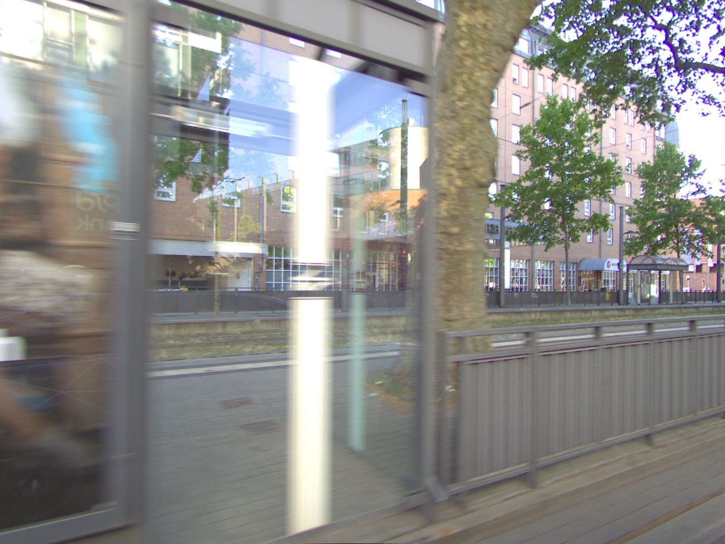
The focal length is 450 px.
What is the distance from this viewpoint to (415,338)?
16.2 feet

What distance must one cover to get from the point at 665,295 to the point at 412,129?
123ft

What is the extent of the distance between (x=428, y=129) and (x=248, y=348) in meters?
8.17

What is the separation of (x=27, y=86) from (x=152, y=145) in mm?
396

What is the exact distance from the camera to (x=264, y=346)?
9.87 meters

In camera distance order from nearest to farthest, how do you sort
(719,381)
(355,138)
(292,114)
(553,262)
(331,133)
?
1. (292,114)
2. (331,133)
3. (355,138)
4. (719,381)
5. (553,262)

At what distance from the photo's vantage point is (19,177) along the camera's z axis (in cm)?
146

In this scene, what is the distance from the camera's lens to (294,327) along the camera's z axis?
44.3ft

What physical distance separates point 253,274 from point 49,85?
91.5ft

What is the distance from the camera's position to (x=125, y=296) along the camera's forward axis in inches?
62.8

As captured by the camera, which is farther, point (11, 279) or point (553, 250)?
point (553, 250)

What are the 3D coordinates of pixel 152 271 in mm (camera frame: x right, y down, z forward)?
(-823, -2, 1738)

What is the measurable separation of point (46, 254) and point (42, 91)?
0.50m

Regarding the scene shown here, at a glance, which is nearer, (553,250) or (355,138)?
(355,138)

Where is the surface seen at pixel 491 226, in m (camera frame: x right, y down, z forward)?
(8.67, -2.89, 30.04)

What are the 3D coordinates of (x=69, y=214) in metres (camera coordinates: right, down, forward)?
(-0.98, -0.18, 1.49)

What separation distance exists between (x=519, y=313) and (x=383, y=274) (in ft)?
53.7

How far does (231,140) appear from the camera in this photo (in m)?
3.61

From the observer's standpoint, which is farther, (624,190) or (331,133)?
(624,190)

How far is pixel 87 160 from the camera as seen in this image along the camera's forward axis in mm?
1540

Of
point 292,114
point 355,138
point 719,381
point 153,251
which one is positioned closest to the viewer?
point 153,251

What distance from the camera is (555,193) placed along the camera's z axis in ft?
80.6

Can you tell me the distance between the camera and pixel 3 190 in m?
1.39
